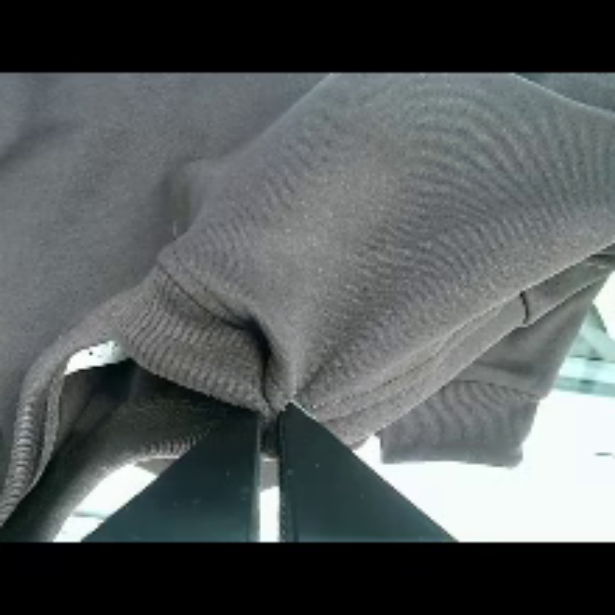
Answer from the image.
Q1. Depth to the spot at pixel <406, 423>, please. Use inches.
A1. About 16 in

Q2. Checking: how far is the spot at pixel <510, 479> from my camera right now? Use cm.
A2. About 44 cm

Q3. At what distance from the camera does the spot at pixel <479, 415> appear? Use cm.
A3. About 41 cm

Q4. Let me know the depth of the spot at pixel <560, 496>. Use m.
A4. About 0.45 m

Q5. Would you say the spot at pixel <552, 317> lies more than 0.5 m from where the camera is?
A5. No

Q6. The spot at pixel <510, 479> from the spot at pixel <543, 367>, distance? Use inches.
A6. About 3 in

